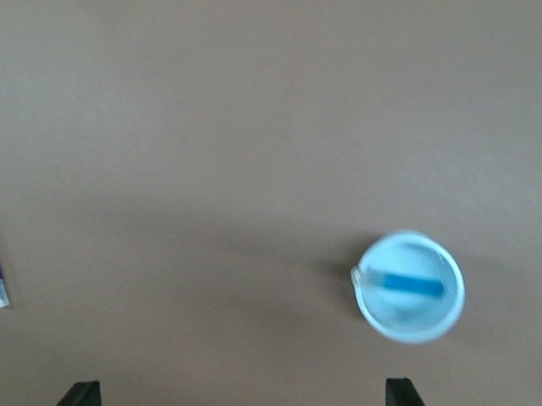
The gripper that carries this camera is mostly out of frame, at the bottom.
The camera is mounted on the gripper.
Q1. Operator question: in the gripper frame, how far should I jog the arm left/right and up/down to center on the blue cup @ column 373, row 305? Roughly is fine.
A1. The gripper should go 11 cm to the right and 7 cm down.

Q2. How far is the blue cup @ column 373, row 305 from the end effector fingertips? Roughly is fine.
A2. Close to 33 cm.

